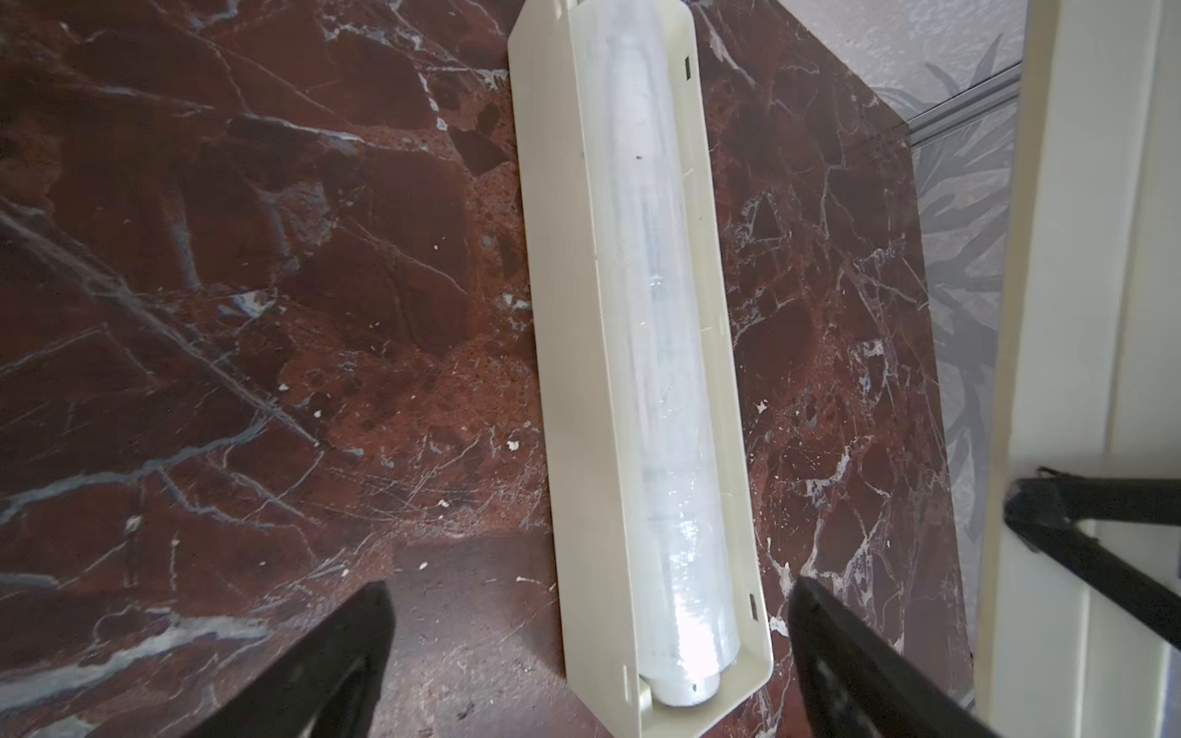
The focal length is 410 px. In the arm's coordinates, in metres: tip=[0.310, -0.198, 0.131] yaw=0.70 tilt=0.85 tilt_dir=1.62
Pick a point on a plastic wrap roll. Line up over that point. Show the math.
Plastic wrap roll: at (665, 358)
Going straight down, the gripper lands at: (440, 523)
Gap right in the picture ≈ 0.072 m
Gap up in the picture ≈ 0.069 m
Picture right, in the arm's axes = (cos(yaw), sin(yaw)) = (cos(0.70), sin(0.70)) = (0.765, 0.644)
Picture up, in the arm's axes = (-sin(yaw), cos(yaw)) = (-0.644, 0.765)
Move = gap right * picture right + gap up * picture up = 0.072 * (0.765, 0.644) + 0.069 * (-0.644, 0.765) = (0.011, 0.099) m
Goal = tip + move = (0.310, -0.198) + (0.011, 0.099) = (0.321, -0.099) m
Length of the move = sqrt(0.011^2 + 0.099^2) = 0.100 m
Already lined up (within 0.02 m)? 0.100 >= 0.02, so no
